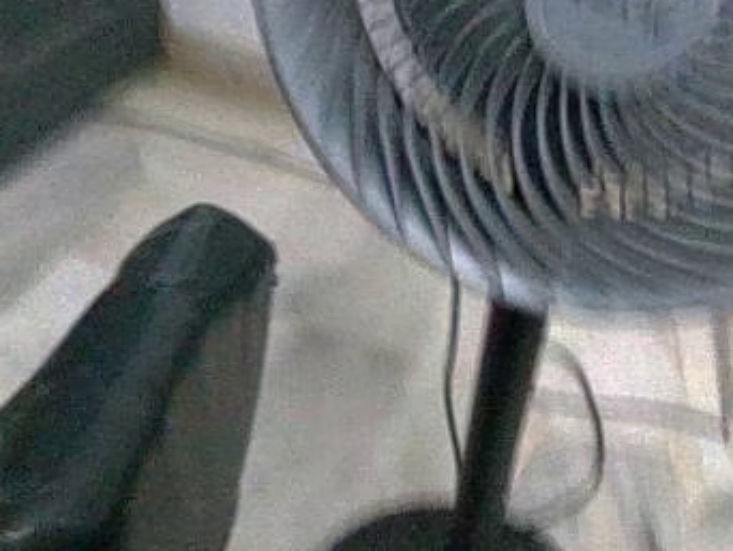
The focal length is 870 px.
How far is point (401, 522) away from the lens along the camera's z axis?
2.816ft

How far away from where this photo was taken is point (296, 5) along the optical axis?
309 mm

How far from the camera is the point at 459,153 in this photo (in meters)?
0.321

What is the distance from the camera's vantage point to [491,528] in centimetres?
65.5

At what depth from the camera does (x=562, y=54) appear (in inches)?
11.08

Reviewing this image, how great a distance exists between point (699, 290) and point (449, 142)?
0.107 meters

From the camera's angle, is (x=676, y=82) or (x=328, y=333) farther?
(x=328, y=333)

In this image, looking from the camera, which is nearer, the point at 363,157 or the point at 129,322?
the point at 129,322

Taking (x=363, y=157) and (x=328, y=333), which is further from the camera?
(x=328, y=333)

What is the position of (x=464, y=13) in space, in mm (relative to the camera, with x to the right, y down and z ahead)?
(33, -90, 292)

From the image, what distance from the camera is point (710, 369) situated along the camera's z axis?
1.022 metres

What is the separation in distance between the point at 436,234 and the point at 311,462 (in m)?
0.619

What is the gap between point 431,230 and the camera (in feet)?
1.111

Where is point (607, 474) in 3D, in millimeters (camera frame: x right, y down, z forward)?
(255, 210, 916)

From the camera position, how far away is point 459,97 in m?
0.310

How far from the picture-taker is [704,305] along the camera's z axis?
0.312 m

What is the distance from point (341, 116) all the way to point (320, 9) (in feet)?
0.133

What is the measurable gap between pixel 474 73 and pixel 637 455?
730 millimetres

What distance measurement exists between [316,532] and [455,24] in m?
0.663

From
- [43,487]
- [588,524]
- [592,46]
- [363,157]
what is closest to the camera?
[43,487]

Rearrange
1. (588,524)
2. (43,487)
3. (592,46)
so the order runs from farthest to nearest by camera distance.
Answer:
1. (588,524)
2. (592,46)
3. (43,487)

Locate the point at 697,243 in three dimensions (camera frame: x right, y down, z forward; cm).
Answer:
(11.8, -1.1, 30.3)

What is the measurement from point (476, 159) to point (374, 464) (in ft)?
2.097
